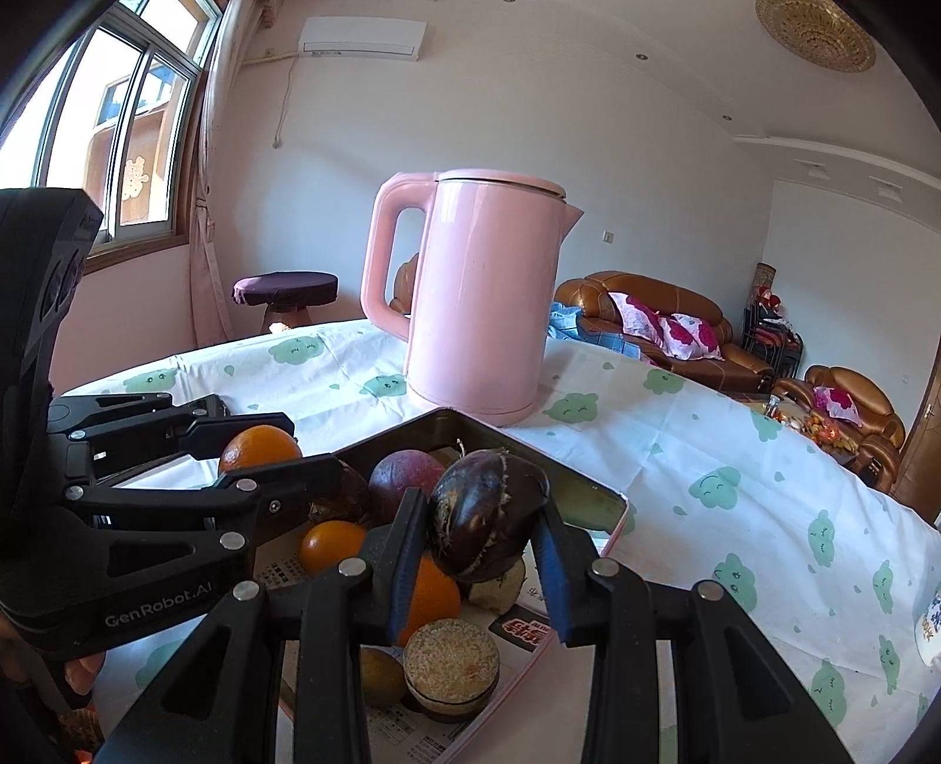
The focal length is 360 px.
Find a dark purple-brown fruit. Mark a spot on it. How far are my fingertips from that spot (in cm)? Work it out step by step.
Where the fingertips would meet: pixel (477, 504), depth: about 12.9 cm
Dark purple-brown fruit: pixel (482, 520), depth: about 9.6 cm
Ahead = object depth - fingertip depth = 9.6 - 12.9 = -3.3 cm
Right of the fingertips: about 0.1 cm
Down from the fingertips: about -0.5 cm
Distance = sqrt(ahead^2 + right^2 + down^2) = sqrt((-3.3)^2 + 0.1^2 + (-0.5)^2) = 3.3 cm
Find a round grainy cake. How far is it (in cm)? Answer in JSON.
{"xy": [450, 655], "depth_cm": 11.1}
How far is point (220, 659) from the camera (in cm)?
4.5
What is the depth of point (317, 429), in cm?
28.6
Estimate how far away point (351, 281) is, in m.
2.20
